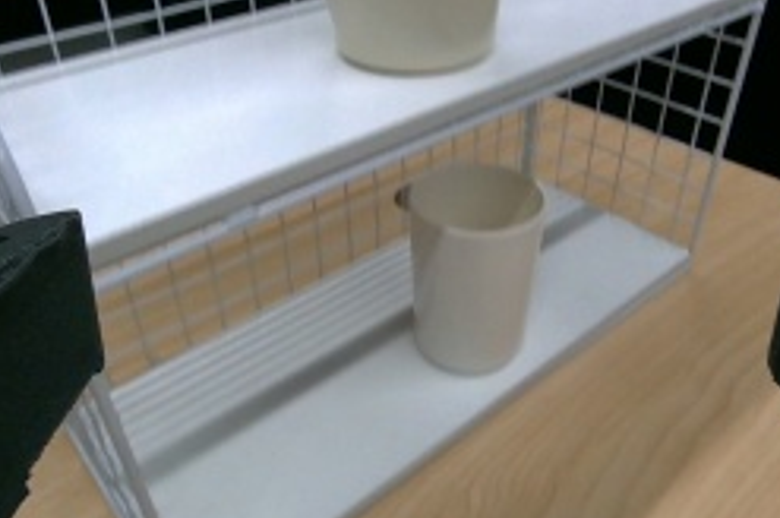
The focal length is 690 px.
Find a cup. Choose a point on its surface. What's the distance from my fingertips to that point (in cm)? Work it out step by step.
Where the fingertips would meet: at (446, 262), depth ≈ 11.2 cm
Cup: at (475, 263), depth ≈ 34.1 cm
Forward = object depth - fingertip depth = 34.1 - 11.2 = 22.9 cm
Right of the fingertips ≈ 3.4 cm
Down from the fingertips ≈ 0.5 cm
Total distance = √(forward² + right² + down²) = √(22.9² + 3.4² + 0.5²) = 23.2 cm
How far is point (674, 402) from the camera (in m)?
0.396
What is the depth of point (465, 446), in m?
0.374
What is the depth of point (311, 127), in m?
0.241
